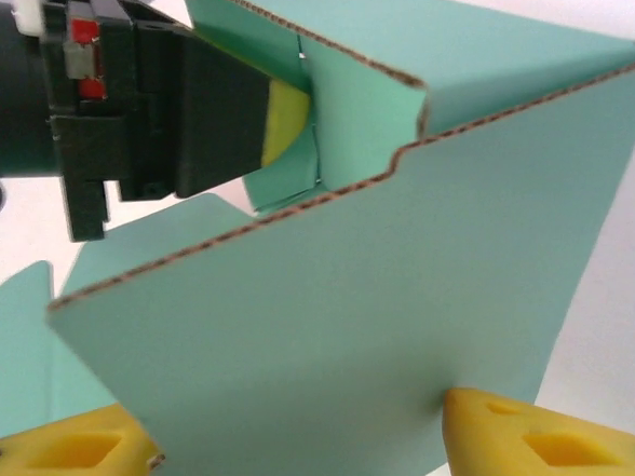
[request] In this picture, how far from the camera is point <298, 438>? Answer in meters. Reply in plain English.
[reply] Point <298, 438> has a depth from the camera of 0.076 m.
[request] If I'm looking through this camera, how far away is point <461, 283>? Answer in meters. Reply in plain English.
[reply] The camera is separated from point <461, 283> by 0.076 m.
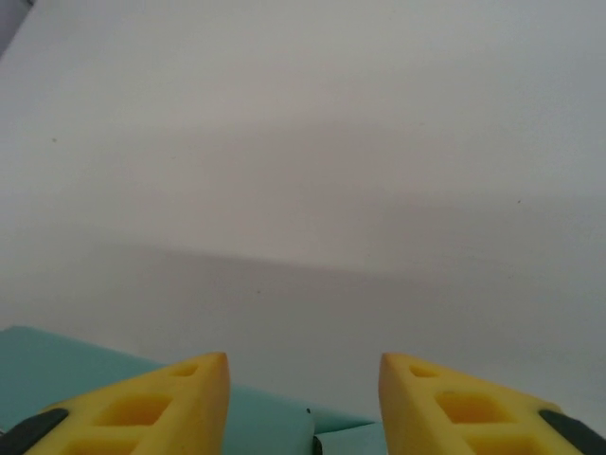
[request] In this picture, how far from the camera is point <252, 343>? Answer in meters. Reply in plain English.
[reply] Point <252, 343> has a depth from the camera of 0.224 m.
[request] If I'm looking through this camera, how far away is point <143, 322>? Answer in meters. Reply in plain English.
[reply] The camera is separated from point <143, 322> by 0.261 m.
